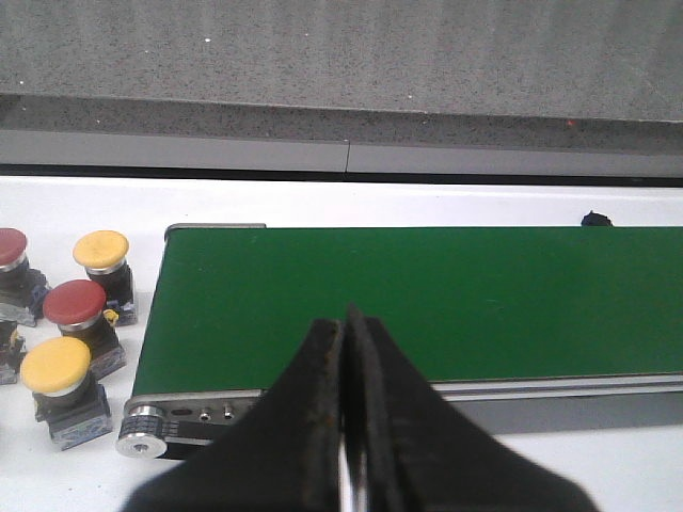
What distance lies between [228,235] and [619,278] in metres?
0.310

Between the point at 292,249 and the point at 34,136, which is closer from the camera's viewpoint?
the point at 292,249

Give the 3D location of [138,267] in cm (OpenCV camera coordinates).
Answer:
(-18.5, 3.2, 47.6)

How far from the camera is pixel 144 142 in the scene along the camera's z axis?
55.1 centimetres

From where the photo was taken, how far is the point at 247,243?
0.412m

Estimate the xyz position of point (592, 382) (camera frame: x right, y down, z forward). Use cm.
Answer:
(16.5, 9.9, 34.8)

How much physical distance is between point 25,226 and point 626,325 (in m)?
0.526

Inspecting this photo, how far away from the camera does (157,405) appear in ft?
1.009

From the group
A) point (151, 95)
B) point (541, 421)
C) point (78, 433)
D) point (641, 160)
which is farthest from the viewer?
point (641, 160)

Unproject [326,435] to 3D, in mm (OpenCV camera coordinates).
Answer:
(-2, 27, 68)

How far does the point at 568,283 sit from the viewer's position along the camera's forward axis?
16.10 inches

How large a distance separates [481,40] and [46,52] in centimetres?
52.4

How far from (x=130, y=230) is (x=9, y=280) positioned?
13.1 centimetres

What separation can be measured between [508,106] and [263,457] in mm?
563

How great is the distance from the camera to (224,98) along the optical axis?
20.72 inches

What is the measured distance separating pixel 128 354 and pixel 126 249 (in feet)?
0.275

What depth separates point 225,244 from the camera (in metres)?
0.409

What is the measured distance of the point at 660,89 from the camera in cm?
63.6

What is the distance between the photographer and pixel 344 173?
0.602 meters

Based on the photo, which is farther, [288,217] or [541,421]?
[288,217]

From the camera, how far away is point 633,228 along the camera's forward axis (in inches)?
18.20

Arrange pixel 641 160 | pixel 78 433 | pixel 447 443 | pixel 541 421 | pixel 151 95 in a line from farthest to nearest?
pixel 641 160 → pixel 151 95 → pixel 541 421 → pixel 78 433 → pixel 447 443

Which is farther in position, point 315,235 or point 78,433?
point 315,235
